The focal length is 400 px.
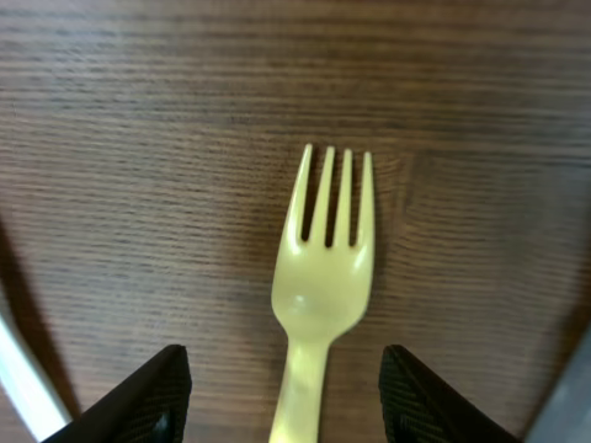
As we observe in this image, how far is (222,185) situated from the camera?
0.108 meters

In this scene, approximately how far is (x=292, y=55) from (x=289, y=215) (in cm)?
4.0

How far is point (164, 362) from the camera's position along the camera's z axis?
8.0 centimetres

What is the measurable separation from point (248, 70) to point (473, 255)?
0.264 feet

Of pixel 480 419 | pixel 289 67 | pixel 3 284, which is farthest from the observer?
pixel 3 284

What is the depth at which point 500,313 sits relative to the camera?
0.123m

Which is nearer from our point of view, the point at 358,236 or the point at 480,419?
the point at 480,419

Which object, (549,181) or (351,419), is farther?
(351,419)

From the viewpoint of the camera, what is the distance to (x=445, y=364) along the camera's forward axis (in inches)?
5.10

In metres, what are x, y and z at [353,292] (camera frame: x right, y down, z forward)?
(0.016, 0.019, 0.109)

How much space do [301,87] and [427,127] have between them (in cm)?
3.4

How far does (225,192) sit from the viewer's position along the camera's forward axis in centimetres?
10.9

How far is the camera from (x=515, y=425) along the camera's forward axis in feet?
0.455

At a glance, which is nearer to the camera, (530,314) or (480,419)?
(480,419)

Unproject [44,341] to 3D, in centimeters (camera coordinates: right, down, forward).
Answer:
(-8.1, 3.9, 12.6)

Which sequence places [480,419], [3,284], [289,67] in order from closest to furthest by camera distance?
1. [480,419]
2. [289,67]
3. [3,284]

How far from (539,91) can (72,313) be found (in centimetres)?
14.6

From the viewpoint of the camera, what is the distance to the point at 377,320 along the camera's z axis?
12.3 centimetres

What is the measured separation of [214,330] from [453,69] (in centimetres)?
9.9

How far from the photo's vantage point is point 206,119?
10.2cm

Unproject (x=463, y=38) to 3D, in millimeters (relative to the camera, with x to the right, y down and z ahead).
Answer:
(40, -44, 96)

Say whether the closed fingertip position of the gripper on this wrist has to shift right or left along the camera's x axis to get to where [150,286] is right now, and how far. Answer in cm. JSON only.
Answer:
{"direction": "left", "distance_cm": 4.1}

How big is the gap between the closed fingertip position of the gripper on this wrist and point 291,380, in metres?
0.036

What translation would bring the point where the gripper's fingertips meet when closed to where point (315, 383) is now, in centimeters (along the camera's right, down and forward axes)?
(0.9, 1.8, 3.2)

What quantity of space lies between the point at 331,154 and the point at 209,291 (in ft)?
0.178

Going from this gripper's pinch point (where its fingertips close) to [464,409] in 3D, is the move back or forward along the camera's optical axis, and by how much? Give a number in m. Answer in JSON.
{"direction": "back", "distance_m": 0.031}

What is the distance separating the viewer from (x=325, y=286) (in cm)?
10.9
